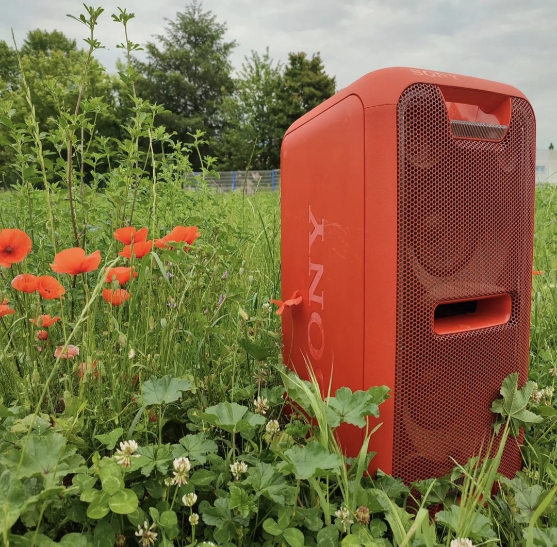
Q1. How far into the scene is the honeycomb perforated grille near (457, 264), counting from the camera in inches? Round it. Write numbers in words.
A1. Forty-one inches

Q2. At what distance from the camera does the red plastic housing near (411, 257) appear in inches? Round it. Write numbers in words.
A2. Forty-one inches

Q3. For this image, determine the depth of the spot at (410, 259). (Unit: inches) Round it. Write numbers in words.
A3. Forty-one inches

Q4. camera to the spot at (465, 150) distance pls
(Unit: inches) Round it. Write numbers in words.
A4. Forty-one inches

